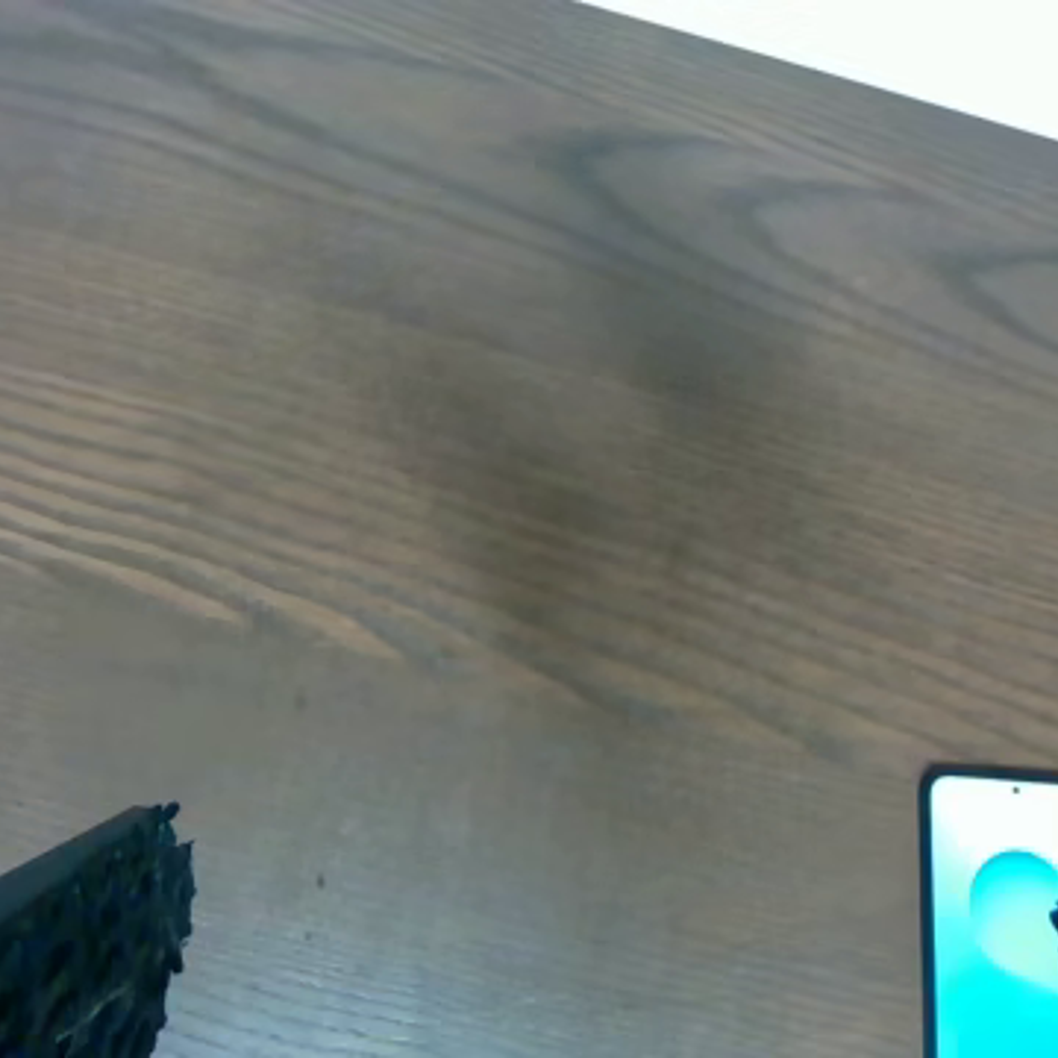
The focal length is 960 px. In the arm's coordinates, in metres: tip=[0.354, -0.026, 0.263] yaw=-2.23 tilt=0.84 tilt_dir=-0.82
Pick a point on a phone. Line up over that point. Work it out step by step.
Phone: pixel (1003, 812)
Where the gripper would land: (500, 887)
Error right in the picture ≈ 0.195 m
Error up in the picture ≈ 0.029 m
Picture right, in the arm's axes = (cos(yaw), sin(yaw)) = (cos(-2.23), sin(-2.23)) = (-0.612, -0.790)
Picture up, in the arm's axes = (-sin(yaw), cos(yaw)) = (0.790, -0.612)
Move = error right × picture right + error up × picture up = 0.195 × (-0.612, -0.790) + 0.029 × (0.790, -0.612) = (-0.096, -0.172) m
Target = tip + move = (0.354, -0.026) + (-0.096, -0.172) = (0.258, -0.198) m
Distance to move = √((-0.096)² + (-0.172)²) = 0.197 m
Already lined up (within 0.02 m)? 0.197 ≥ 0.02, so no
